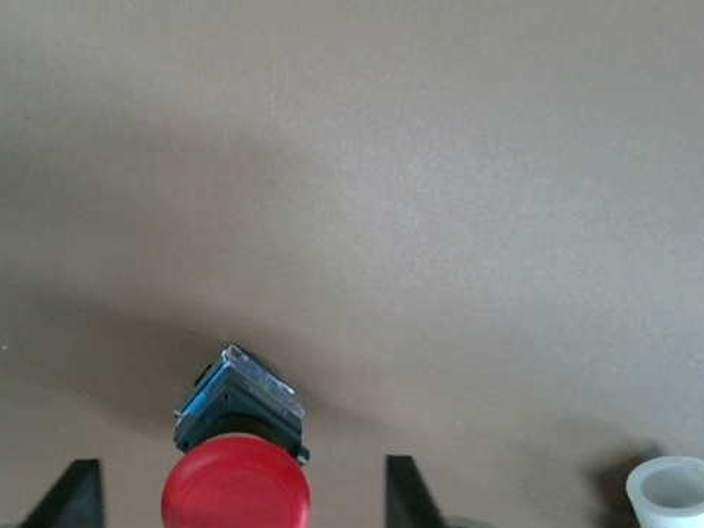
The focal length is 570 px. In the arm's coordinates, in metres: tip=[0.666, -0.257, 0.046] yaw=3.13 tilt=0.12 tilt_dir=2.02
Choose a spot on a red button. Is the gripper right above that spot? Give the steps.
Red button: pixel (236, 503)
Going straight down, the gripper lands at: (245, 478)
Offset right in the image ~ -0.001 m
Offset up in the image ~ 0.007 m, after correcting for the viewing angle (in raw pixels, the point is below the landing spot)
Image right, in the arm's axes = (cos(yaw), sin(yaw)) = (cos(3.13), sin(3.13)) = (-1.000, 0.012)
Image up, in the arm's axes = (-sin(yaw), cos(yaw)) = (-0.012, -1.000)
Move = offset right * image right + offset up * image up = -0.001 * (-1.000, 0.012) + 0.007 * (-0.012, -1.000) = (0.001, -0.007) m
Target = tip + move = (0.666, -0.257) + (0.001, -0.007) = (0.667, -0.264) m
Length of the move = sqrt(0.001**2 + (-0.007)**2) = 0.007 m
Lined up (within 0.02 m)? 0.007 < 0.02, so yes
